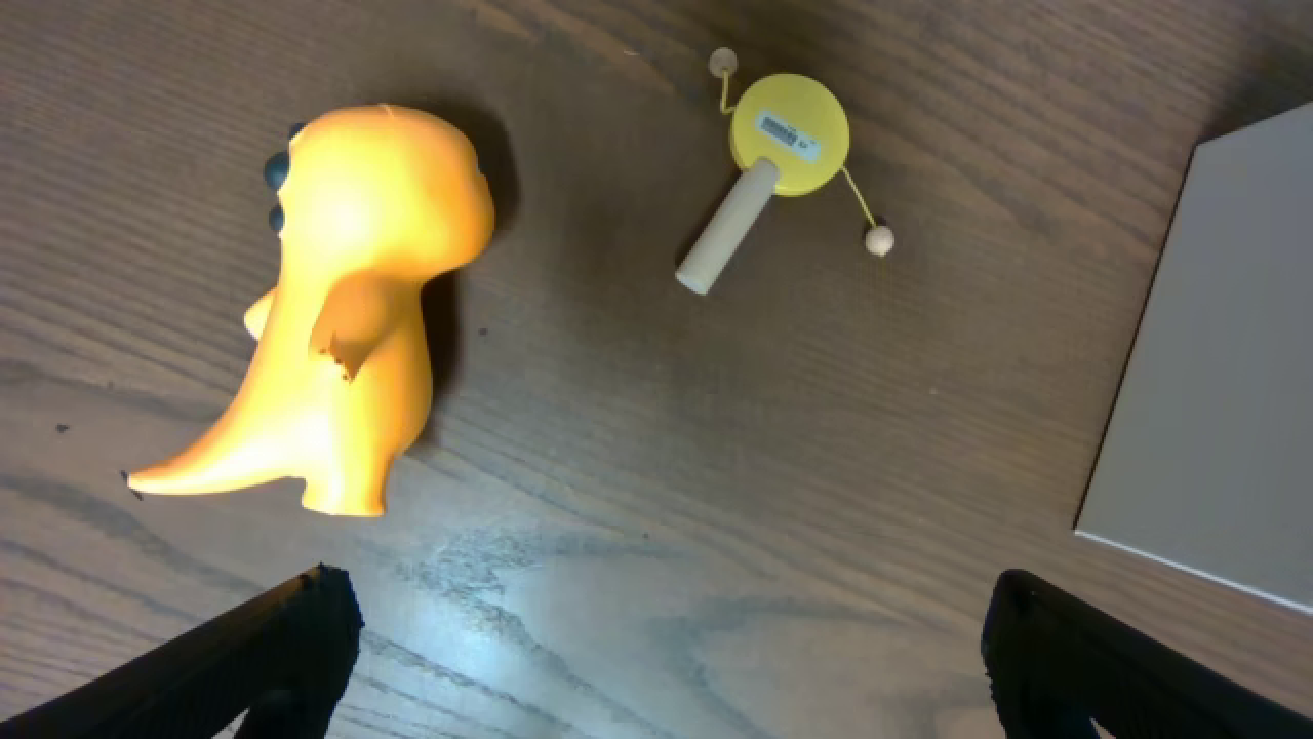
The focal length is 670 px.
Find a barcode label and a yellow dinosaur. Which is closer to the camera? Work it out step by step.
Barcode label: pixel (772, 126), depth ≈ 27.1 cm
Yellow dinosaur: pixel (384, 202), depth ≈ 21.0 cm
Depths: 21.0 < 27.1
Closer: yellow dinosaur
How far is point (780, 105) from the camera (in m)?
0.272
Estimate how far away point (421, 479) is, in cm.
26.9
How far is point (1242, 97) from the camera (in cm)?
30.3
